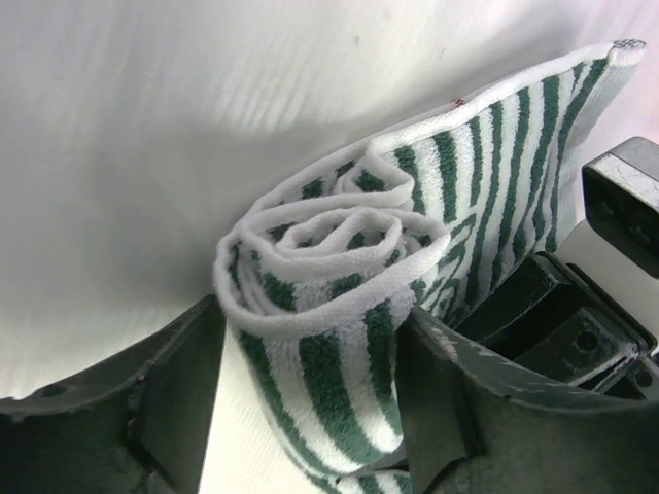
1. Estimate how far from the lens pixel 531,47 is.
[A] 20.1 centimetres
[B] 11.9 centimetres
A
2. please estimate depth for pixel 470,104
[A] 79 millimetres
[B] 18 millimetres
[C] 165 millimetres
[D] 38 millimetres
C
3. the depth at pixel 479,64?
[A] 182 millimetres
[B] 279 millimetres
A
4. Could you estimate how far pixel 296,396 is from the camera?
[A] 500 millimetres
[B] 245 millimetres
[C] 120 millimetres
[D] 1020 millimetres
C
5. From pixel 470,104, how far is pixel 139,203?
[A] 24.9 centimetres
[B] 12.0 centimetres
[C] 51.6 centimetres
B
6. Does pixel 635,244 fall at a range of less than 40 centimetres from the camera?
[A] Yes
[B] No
A
